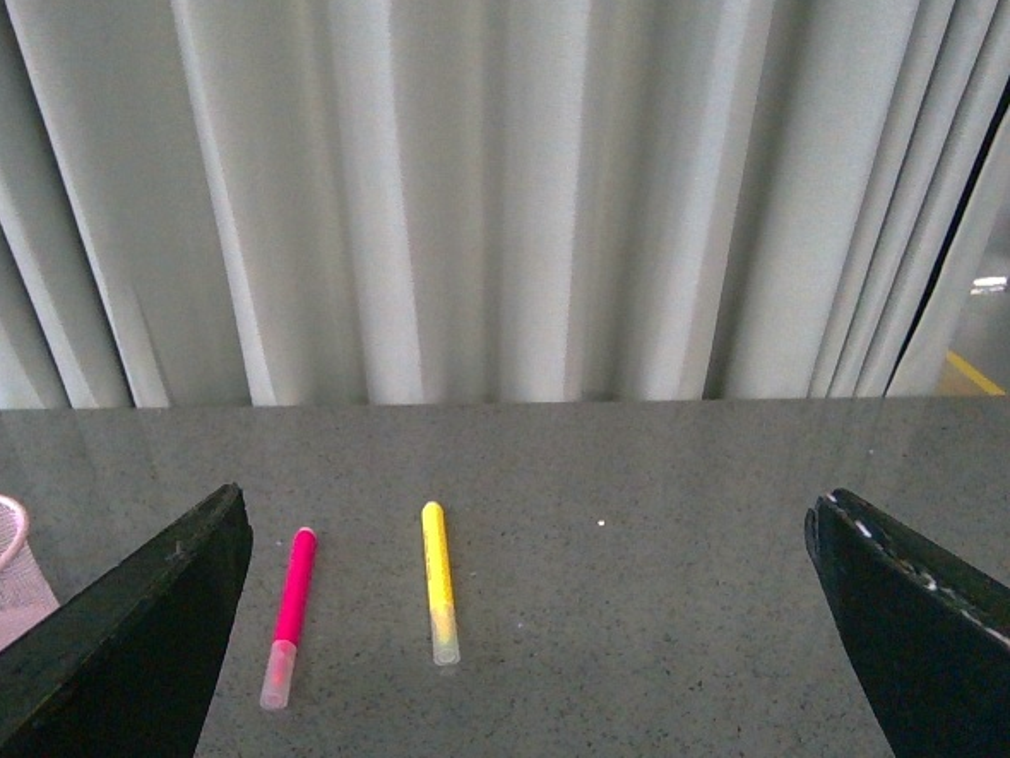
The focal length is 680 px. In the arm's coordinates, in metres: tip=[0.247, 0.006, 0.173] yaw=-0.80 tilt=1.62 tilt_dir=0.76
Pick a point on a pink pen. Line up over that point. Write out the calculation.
Pink pen: at (288, 616)
Going straight down, the gripper lands: below the picture
Error right in the picture: about -0.126 m
Error up in the picture: about 0.228 m
Picture right, in the arm's axes = (cos(yaw), sin(yaw)) = (cos(-0.80), sin(-0.80)) = (0.697, -0.717)
Picture up, in the arm's axes = (-sin(yaw), cos(yaw)) = (0.717, 0.697)
Move = error right * picture right + error up * picture up = -0.126 * (0.697, -0.717) + 0.228 * (0.717, 0.697) = (0.076, 0.249) m
New position = tip + move = (0.247, 0.006) + (0.076, 0.249) = (0.323, 0.255) m
Length of the move = sqrt(0.076^2 + 0.249^2) = 0.260 m
Already lined up (within 0.02 m)? 0.260 >= 0.02, so no
